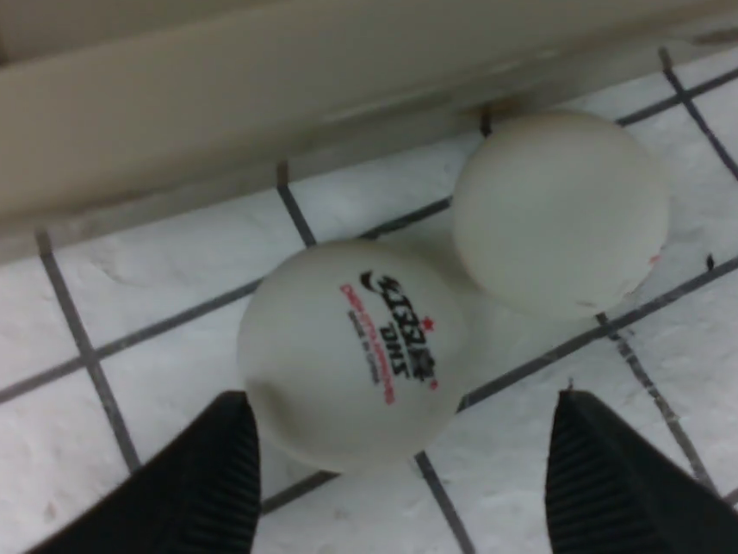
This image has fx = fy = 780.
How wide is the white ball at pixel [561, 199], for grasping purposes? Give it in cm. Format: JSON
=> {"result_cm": 3.8}
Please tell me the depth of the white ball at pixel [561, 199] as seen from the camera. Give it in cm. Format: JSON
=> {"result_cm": 13.6}
